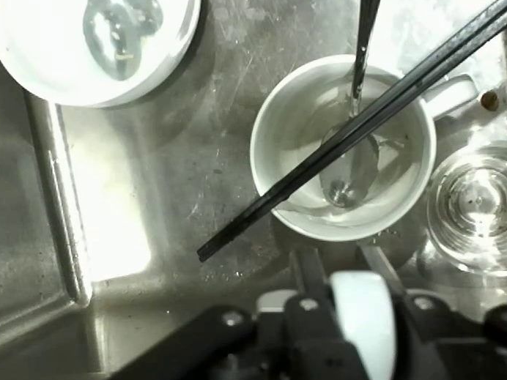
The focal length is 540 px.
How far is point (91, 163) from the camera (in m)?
0.460
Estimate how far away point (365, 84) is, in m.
0.324
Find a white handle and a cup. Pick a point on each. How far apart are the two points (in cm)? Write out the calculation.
White handle: at (453, 92), depth ≈ 30.6 cm
Cup: at (302, 110), depth ≈ 35.1 cm
Gap across the image ≈ 8.0 cm
Depth gap = 35.1 - 30.6 = 4.5 cm
Total distance = √(gap across the image² + depth gap²) = √(8.0² + 4.5²) = 9.2 cm
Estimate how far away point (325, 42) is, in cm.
39.3
